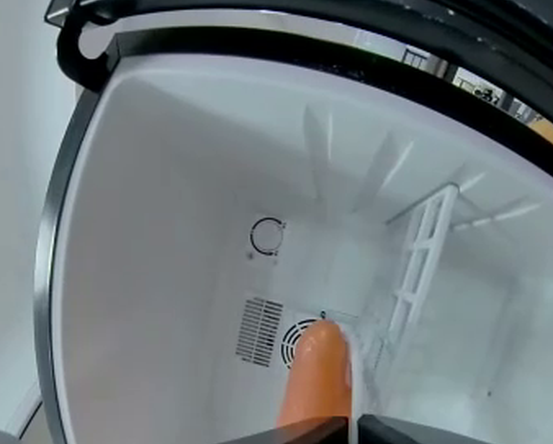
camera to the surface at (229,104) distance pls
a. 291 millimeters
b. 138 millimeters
b. 138 millimeters
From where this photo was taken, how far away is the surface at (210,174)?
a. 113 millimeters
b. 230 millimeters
b. 230 millimeters
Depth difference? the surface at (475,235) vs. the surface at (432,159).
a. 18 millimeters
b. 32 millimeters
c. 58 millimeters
c. 58 millimeters
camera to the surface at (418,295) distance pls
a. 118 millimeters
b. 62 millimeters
a. 118 millimeters
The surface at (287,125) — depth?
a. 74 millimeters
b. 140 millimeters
b. 140 millimeters
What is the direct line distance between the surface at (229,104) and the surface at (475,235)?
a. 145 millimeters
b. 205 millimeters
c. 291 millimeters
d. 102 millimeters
b. 205 millimeters
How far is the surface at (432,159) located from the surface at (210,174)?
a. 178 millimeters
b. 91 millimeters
a. 178 millimeters
